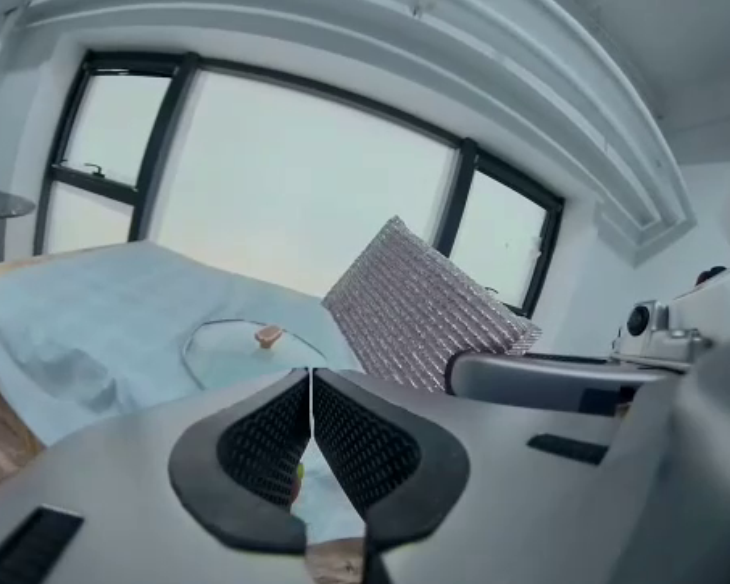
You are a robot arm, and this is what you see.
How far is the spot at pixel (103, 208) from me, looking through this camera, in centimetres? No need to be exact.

89 cm.

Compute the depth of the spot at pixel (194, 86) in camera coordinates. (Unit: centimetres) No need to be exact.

85 cm.

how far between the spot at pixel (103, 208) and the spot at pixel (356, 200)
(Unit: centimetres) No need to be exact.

159 cm.

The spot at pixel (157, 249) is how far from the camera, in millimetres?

767 mm.

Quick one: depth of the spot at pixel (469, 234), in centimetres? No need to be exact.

146 cm.

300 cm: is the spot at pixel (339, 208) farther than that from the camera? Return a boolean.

False

